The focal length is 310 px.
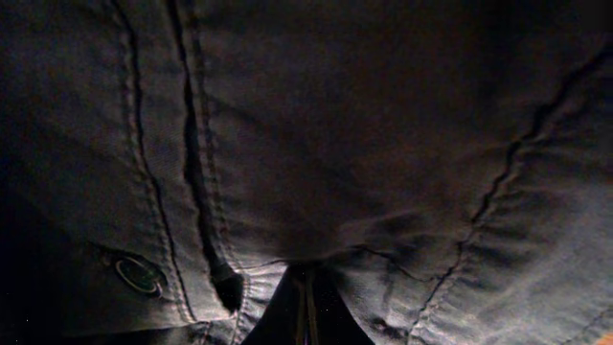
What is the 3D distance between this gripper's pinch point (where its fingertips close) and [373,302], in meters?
0.024

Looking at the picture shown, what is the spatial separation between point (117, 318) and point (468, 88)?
0.443ft

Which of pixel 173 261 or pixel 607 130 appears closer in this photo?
pixel 607 130

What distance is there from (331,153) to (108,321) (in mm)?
110

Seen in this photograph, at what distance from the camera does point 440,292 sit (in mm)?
93

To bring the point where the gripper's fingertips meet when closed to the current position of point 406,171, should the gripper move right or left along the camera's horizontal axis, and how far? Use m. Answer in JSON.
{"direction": "right", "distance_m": 0.024}

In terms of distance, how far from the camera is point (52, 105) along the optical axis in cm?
7.1

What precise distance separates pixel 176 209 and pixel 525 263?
0.095 m

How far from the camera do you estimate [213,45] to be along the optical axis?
2.35 inches

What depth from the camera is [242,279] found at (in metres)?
0.095

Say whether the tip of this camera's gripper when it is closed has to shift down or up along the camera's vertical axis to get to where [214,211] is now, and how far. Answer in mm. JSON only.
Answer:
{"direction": "up", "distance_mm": 24}

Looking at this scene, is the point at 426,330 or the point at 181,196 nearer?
the point at 181,196

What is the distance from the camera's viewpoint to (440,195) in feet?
0.246

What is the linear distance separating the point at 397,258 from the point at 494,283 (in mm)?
29

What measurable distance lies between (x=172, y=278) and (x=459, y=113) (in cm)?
9.2

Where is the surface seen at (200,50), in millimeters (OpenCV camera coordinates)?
(-20, -24, 60)

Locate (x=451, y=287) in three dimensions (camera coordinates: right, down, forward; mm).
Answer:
(44, 34, 91)

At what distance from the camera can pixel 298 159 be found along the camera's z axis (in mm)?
72

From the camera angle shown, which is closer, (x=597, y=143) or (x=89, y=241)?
(x=597, y=143)

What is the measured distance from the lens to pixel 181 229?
8.6cm

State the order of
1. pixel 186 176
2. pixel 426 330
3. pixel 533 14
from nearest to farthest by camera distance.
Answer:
pixel 533 14 < pixel 186 176 < pixel 426 330

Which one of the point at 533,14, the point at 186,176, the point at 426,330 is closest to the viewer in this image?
the point at 533,14

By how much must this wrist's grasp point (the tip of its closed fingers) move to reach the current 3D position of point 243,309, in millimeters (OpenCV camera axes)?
(-20, 11, 9)

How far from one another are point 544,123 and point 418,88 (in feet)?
0.093

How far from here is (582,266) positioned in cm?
8.1

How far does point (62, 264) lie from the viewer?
0.334 feet

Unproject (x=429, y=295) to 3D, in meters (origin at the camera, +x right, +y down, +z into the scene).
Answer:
(0.038, 0.038, 0.094)
